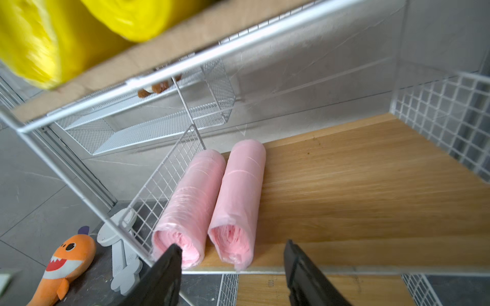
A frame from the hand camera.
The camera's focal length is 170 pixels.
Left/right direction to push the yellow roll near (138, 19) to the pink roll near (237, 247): right.
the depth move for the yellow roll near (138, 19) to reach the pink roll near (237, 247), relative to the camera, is farther
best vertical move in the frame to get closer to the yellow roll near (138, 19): up
